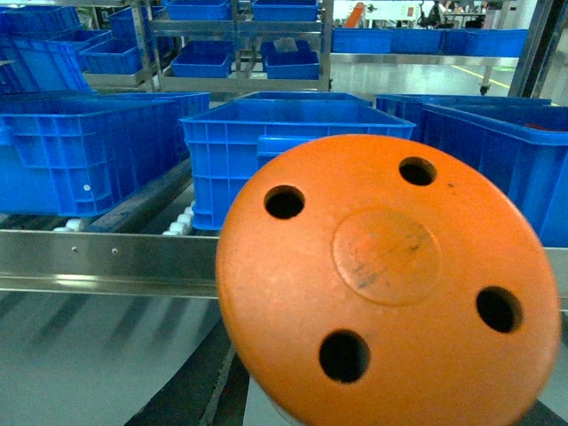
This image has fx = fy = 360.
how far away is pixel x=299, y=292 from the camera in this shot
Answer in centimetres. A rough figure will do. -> About 7 centimetres
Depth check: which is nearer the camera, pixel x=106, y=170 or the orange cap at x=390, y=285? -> The orange cap at x=390, y=285
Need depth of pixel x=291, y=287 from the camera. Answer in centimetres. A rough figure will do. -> About 7 centimetres
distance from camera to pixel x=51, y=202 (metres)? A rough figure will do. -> About 0.57 metres
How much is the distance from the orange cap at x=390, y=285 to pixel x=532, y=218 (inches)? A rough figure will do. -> About 20 inches
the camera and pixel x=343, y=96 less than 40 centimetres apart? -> Nope
